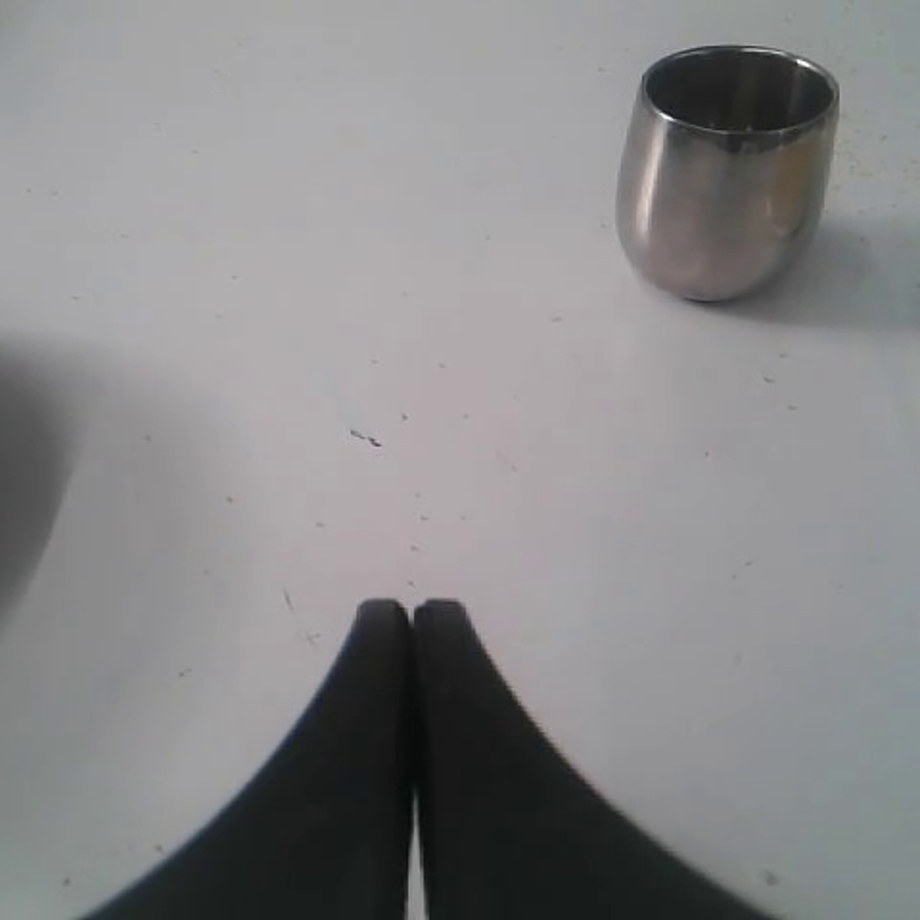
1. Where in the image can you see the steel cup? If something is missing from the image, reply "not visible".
(725, 171)
